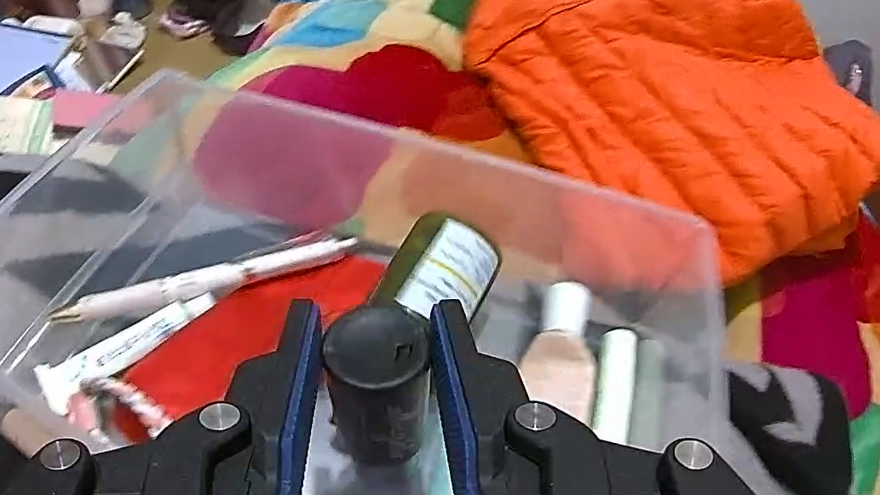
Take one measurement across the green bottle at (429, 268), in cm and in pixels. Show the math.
Physical size: about 3.8 cm
Edges: (397, 250), (483, 299)
Size in pixels = sqrt((483 - 397)^2 + (299 - 250)^2) = 99 px
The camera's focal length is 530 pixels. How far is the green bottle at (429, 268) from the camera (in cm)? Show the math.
Depth = focal length * physical size / size in pixels = 530 * 3.8 / 99 = 20.3 cm
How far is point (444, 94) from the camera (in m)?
0.471
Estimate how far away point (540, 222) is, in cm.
20.6
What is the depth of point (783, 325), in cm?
34.2
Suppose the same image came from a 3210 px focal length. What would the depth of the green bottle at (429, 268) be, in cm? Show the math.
Depth = focal length * physical size / size in pixels = 3210 * 3.8 / 99 = 123.2 cm
